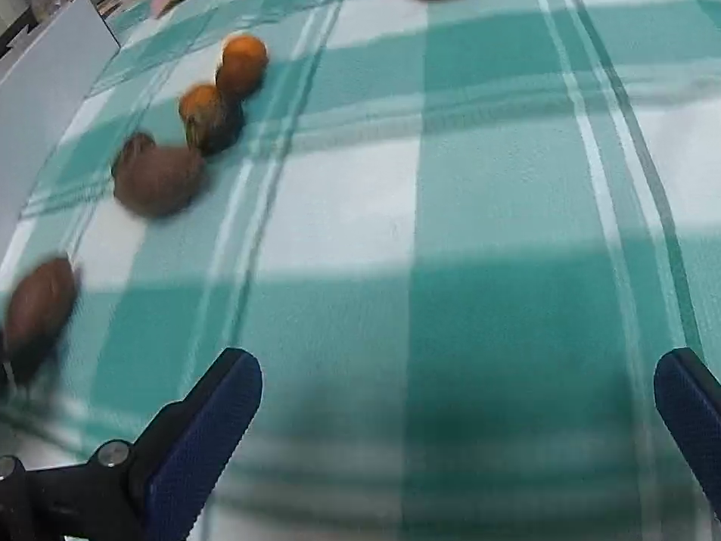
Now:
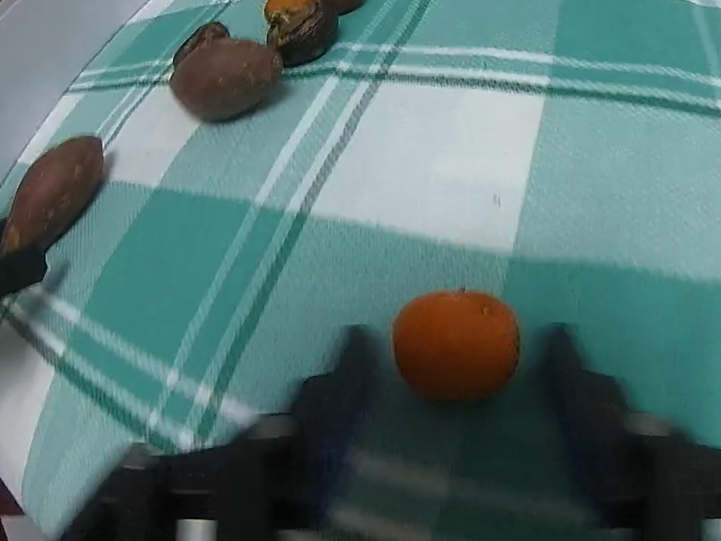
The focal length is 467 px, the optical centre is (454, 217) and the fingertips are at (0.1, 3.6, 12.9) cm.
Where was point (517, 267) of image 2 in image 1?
[418, 280]
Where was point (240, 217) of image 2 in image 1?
[199, 293]
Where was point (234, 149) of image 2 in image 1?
[181, 238]
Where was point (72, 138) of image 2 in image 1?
[41, 259]
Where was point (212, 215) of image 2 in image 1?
[176, 297]
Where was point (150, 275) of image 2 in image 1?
[138, 358]
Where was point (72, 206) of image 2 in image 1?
[57, 316]
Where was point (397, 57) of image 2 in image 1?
[297, 127]
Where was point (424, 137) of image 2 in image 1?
[329, 192]
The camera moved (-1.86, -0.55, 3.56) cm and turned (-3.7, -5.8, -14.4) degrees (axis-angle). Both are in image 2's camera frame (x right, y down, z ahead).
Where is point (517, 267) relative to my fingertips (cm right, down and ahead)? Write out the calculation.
In image 1: (418, 280)
Lens distortion: small
Without the rotation = (418, 280) rotated by (3.7, 5.8, 14.4) degrees = (454, 245)
Disparity in x = 454 − 517 = -63 px
Pixels from centre = 454 − 454 = 0 px
Depth = (focal length × move right − pixels from centre × move ahead) ÷ disparity = (467 × (-1.86) − 0 × 3.56) ÷ (-63) = (-868.62 − 0) ÷ (-63) = -868.62 ÷ (-63) = 13.8 cm
Right of the camera = (x − centre x) × depth ÷ focal length = (517 − 454) × 13.8 ÷ 467 = 1.9 cm
Down from the camera = (y − centre y) × depth ÷ focal length = (267 − 217) × 13.8 ÷ 467 = 1.5 cm
From the fingertips = (right, down, depth) − fingertips = (1.9, 1.5, 13.8) − (0.1, 3.6, 12.9) = (1.8, -2.1, 0.9) cm
If I closed now, would that point be between the fingertips? no
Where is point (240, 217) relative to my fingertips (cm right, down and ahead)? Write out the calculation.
In image 1: (199, 293)
Lens distortion: too large to triangulate
Depth by eye ≈ 16.7 cm
Right of the camera ≈ -8.3 cm
Down from the camera ≈ 0.0 cm
From the fingertips = (right, down, depth) − fingertips = (-8.3, 0.0, 16.7) − (0.1, 3.6, 12.9) = (-8.4, -3.6, 3.8) cm
If I closed now, would that point be between the fingertips? no
